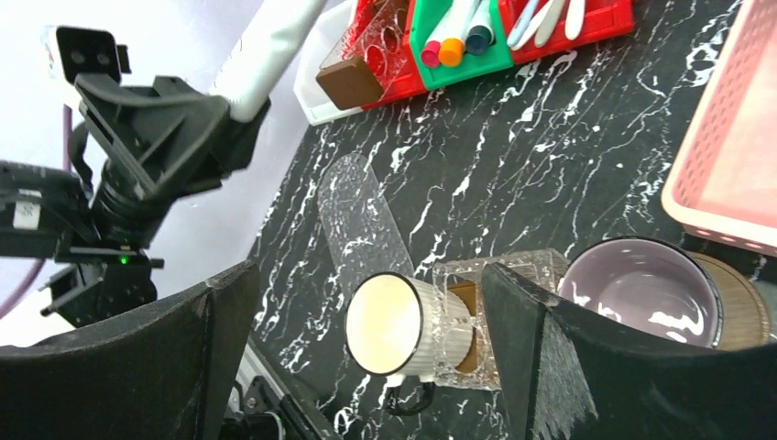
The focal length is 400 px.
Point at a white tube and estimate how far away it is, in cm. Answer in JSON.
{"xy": [273, 37], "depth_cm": 23.1}
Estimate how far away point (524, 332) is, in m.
0.104
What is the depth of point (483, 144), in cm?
48.1
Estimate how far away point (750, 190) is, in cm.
30.4
